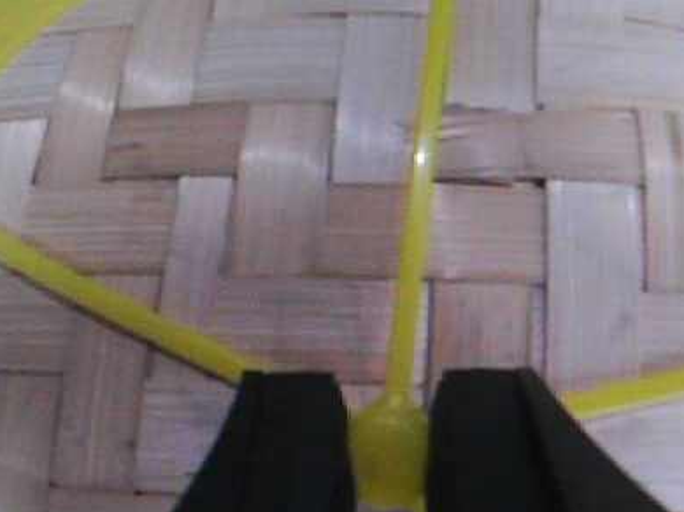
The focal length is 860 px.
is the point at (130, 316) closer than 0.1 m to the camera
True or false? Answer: False
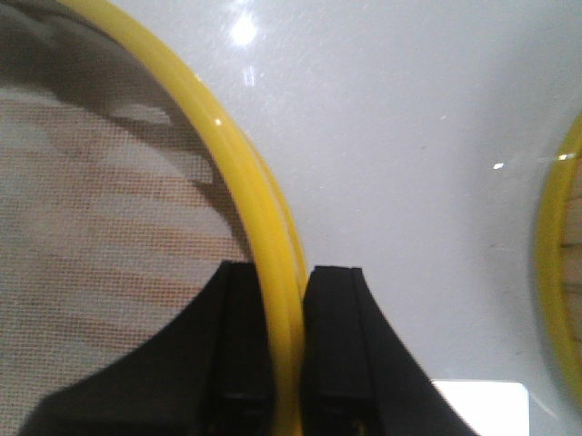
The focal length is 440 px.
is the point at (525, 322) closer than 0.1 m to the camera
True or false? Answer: False
